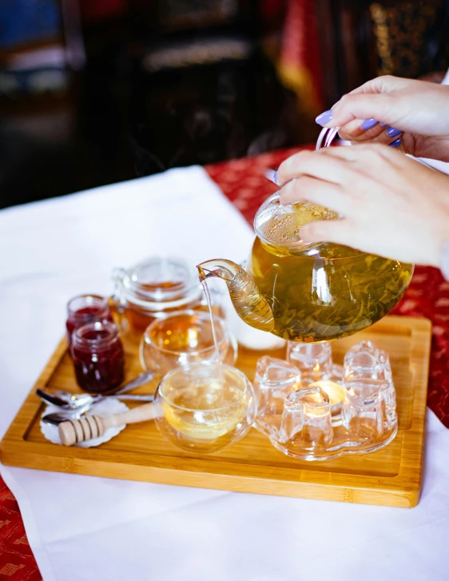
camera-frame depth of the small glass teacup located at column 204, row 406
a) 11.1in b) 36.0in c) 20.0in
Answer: b)
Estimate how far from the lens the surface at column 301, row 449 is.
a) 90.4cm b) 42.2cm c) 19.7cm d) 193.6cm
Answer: a)
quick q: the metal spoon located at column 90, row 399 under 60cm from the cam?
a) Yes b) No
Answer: b)
